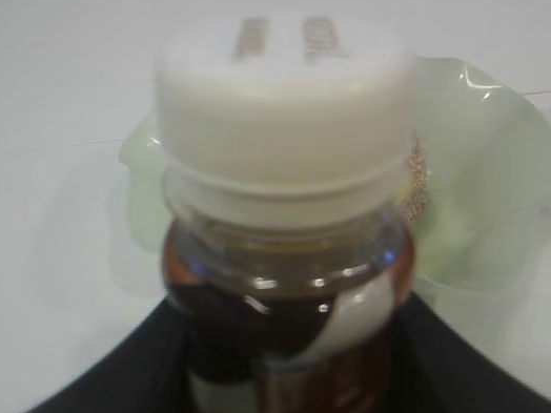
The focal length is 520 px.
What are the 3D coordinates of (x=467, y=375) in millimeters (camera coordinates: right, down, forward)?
(28, 25, 78)

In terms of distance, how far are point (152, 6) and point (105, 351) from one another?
483 millimetres

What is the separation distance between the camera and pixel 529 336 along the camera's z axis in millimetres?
231

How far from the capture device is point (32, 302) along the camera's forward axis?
0.872 ft

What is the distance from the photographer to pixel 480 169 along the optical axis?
0.943 feet

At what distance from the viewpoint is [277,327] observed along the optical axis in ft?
0.258

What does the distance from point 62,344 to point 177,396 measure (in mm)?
182

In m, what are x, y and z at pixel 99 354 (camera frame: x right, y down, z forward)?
(-0.079, 0.066, 0.239)

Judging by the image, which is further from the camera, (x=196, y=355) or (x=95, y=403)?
(x=196, y=355)

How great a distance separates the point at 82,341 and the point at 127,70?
0.301 meters

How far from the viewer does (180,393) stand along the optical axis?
8.8 cm

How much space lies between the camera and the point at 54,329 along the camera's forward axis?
25.2 cm

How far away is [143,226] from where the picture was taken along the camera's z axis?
0.226m

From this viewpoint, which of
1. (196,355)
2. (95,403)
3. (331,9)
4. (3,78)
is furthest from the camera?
(331,9)

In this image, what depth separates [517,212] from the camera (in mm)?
238

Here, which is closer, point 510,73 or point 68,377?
point 68,377

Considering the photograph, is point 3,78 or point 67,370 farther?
point 3,78

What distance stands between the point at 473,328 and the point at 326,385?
17.7cm

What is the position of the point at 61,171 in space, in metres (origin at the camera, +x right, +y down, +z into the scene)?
(-0.145, -0.024, 0.354)

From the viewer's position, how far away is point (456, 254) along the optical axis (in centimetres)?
26.5

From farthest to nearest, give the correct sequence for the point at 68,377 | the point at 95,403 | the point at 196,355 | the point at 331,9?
1. the point at 331,9
2. the point at 68,377
3. the point at 196,355
4. the point at 95,403

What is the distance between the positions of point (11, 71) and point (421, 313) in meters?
0.500
